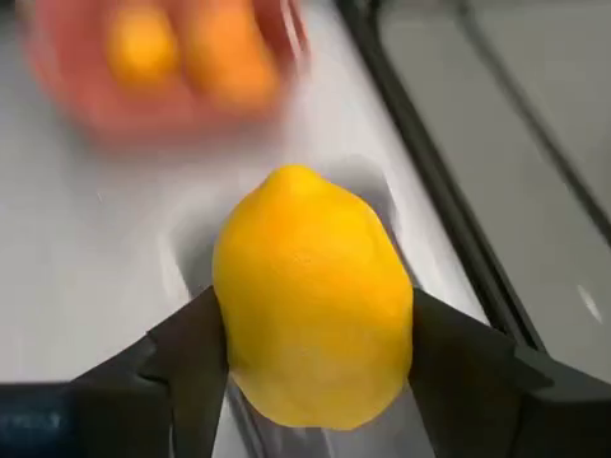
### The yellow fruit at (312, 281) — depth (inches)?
Its depth is about 3.5 inches.

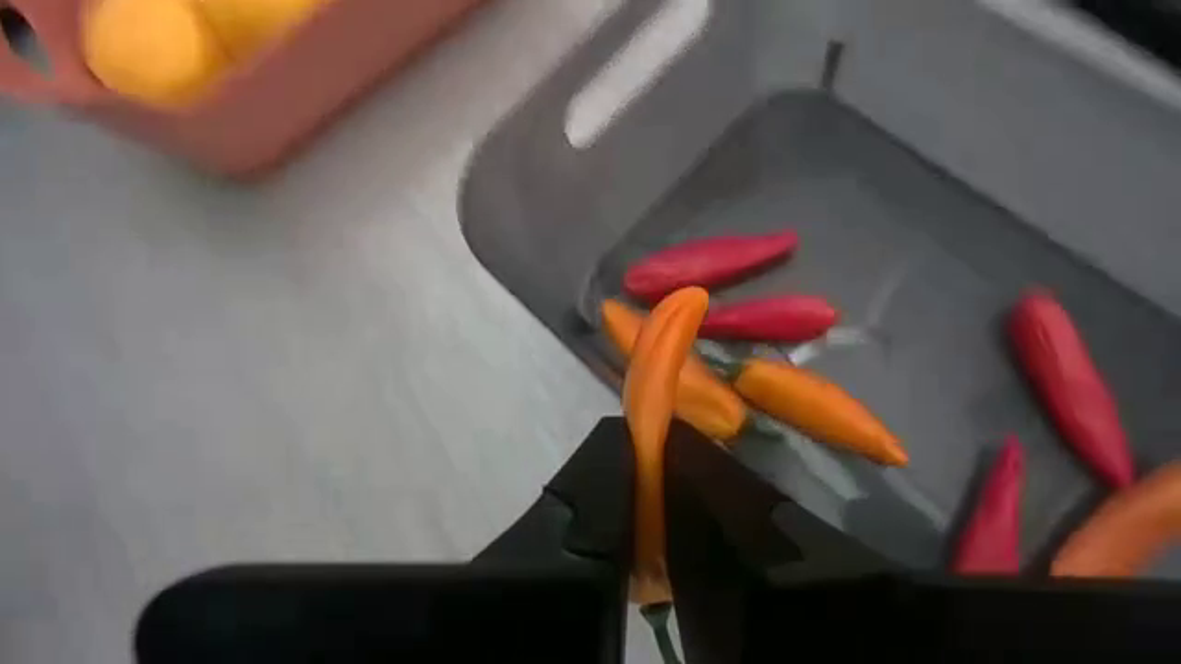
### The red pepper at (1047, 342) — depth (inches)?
Its depth is about 6.7 inches.

